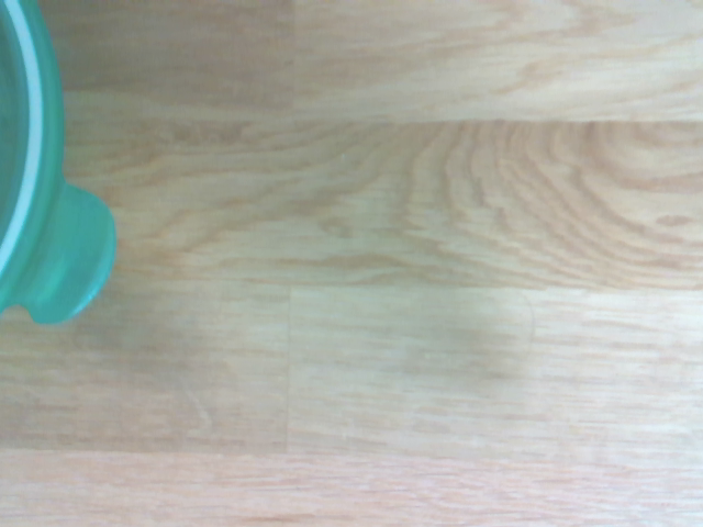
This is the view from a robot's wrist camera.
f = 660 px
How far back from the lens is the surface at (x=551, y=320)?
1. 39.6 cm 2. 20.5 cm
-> 2
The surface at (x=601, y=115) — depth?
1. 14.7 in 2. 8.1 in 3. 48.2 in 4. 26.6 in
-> 2
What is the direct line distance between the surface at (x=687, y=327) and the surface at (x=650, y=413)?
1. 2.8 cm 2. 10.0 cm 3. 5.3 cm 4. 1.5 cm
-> 1
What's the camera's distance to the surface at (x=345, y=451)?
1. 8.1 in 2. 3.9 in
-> 1
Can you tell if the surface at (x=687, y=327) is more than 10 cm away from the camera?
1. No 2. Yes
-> 2
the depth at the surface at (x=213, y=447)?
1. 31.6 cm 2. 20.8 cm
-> 2
